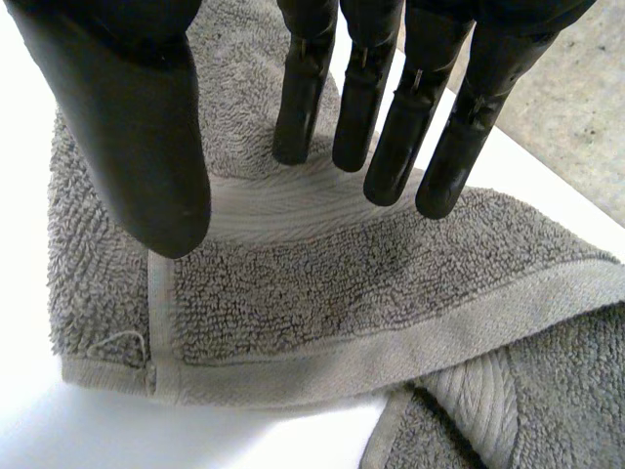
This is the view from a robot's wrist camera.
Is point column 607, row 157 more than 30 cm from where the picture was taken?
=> yep
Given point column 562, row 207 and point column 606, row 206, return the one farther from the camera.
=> point column 606, row 206
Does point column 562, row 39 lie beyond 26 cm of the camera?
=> yep
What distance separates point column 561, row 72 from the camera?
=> 59 cm
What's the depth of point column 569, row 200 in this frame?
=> 56 cm
